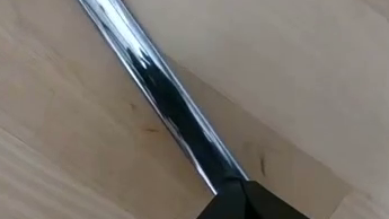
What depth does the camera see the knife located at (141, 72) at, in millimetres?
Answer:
106 mm
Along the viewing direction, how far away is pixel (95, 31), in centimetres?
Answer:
10 cm
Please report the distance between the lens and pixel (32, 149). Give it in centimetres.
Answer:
11 cm
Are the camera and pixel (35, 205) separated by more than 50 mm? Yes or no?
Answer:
yes
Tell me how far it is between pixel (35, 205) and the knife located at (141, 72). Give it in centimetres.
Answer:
5 cm
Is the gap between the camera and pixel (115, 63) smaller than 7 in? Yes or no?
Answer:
yes
